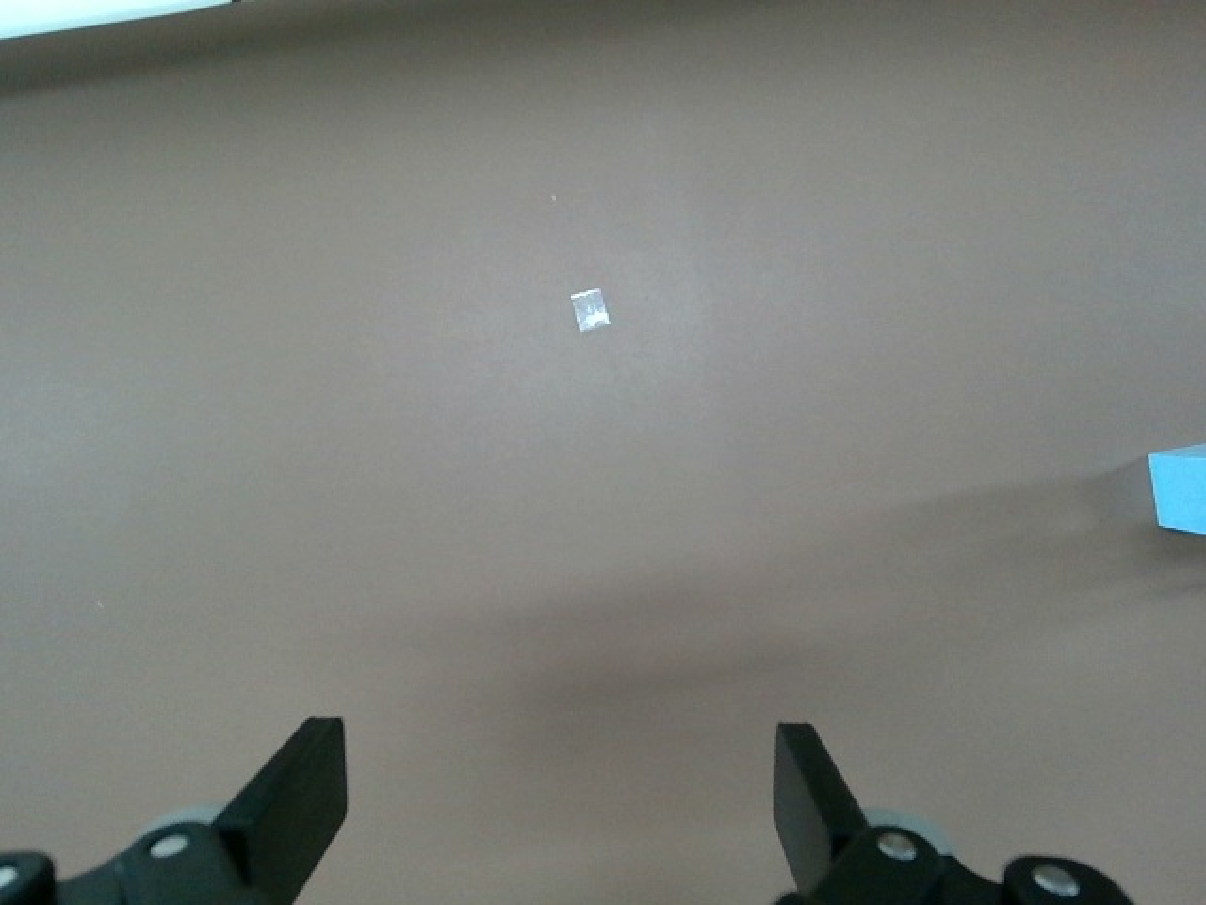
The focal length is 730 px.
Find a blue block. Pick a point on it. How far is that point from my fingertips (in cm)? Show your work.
Where the fingertips would meet: at (563, 736), depth ≈ 16.4 cm
Blue block: at (1178, 470), depth ≈ 55.3 cm
Forward = object depth - fingertip depth = 55.3 - 16.4 = 38.9 cm
Right of the fingertips ≈ 44.6 cm
Down from the fingertips ≈ -5.5 cm
Total distance = sqrt(forward^2 + right^2 + down^2) = sqrt(38.9^2 + 44.6^2 + (-5.5)^2) = 59.4 cm
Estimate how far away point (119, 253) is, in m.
0.583
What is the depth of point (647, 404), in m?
0.580
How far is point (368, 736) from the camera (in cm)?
60.8
